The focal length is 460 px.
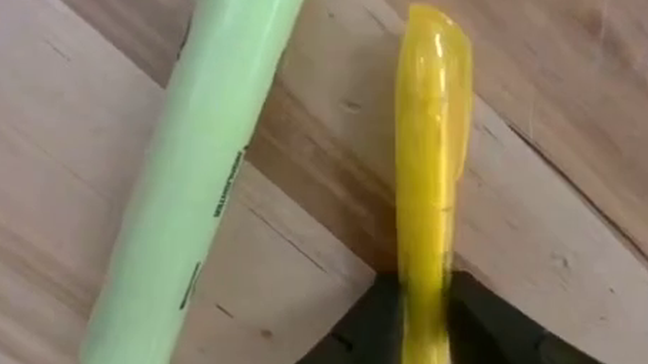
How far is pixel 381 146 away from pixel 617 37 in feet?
0.134

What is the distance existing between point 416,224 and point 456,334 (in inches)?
0.94

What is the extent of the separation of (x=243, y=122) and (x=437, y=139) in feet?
0.099

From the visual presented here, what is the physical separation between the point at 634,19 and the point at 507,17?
0.020m

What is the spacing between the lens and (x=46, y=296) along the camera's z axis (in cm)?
8.9

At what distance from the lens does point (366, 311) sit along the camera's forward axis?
0.254 feet

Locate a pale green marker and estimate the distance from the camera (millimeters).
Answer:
(197,169), 74 millimeters

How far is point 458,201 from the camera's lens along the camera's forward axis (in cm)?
7.8

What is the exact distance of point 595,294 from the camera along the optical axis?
80 mm

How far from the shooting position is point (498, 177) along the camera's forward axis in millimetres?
76

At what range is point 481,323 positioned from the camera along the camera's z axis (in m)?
0.072

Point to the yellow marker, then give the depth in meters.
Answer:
(428, 169), 0.075 meters

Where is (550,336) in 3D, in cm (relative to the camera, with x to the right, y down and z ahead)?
(3.5, 2.4, 6.7)

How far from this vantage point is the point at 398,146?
0.249 ft

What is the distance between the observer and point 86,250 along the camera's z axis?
0.284ft

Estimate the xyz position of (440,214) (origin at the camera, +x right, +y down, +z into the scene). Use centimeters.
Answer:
(2.0, 0.6, 7.7)
